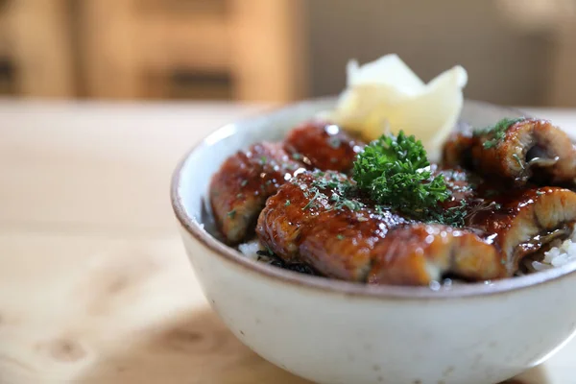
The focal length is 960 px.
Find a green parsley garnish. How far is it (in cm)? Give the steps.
Position in the image: (399, 175)
Opposite edges: (362, 152), (440, 202)
Apparent span = √((440 − 362)² + (202 − 152)²) = 93 px
Physical span ≈ 3.0 cm
Distance from the camera = focal length × physical span ÷ apparent span = 960 × 3.0 ÷ 93 = 31.0 cm
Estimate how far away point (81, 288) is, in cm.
37.6
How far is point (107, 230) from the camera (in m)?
0.423
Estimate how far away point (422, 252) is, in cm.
27.7
